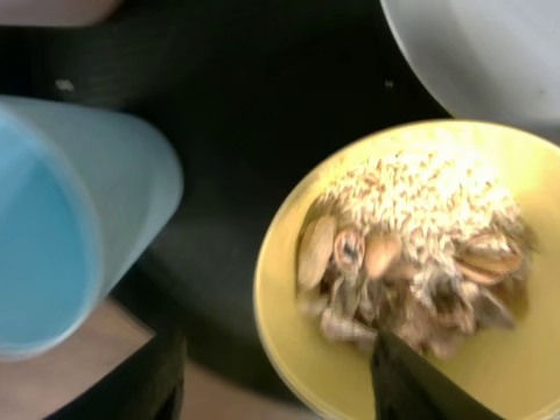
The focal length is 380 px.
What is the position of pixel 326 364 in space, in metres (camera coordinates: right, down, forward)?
(0.019, 0.064, 0.157)

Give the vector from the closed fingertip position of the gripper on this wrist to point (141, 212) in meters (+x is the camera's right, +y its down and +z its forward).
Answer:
(-0.046, -0.034, 0.035)

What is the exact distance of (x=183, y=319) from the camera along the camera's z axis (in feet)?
0.637

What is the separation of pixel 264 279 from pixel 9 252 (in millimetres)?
88

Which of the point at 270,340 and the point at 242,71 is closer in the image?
the point at 270,340

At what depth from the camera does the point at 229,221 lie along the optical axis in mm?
180

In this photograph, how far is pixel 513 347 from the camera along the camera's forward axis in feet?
0.481

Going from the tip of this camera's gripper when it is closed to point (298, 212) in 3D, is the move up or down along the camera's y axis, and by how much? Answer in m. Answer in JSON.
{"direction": "up", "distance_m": 0.033}

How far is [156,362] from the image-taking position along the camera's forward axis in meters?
0.075

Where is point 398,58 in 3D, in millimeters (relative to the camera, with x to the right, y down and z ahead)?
(47, -60, 149)

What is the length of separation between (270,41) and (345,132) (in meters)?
0.049

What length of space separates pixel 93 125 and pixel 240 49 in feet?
0.226

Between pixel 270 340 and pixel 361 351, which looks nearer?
pixel 270 340

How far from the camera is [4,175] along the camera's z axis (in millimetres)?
127

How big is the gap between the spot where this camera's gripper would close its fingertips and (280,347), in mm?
51

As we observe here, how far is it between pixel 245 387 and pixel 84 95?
0.161m

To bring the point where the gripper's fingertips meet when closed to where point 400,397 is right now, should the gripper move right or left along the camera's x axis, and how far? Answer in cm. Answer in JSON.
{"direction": "right", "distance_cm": 2.5}

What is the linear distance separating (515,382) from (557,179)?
3.06 inches

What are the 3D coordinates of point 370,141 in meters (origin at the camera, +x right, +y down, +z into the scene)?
(0.027, -0.021, 0.116)

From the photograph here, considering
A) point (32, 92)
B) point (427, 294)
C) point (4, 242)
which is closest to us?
point (4, 242)

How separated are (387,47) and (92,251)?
129 mm

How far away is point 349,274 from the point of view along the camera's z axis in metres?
0.161

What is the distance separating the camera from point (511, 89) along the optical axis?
143 millimetres

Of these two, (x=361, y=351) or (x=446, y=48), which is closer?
(x=446, y=48)

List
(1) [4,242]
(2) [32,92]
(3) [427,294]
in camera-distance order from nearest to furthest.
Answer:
(1) [4,242] → (3) [427,294] → (2) [32,92]

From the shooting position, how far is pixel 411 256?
6.04 inches

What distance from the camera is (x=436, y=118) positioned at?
15.3 cm
